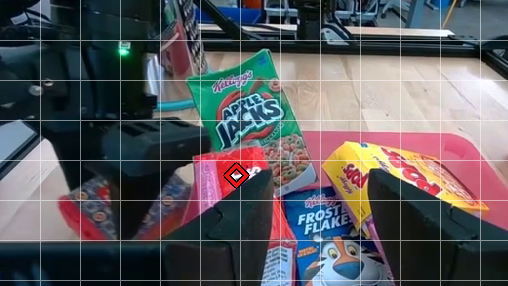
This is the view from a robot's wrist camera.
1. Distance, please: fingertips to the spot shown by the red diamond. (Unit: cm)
6.9 cm
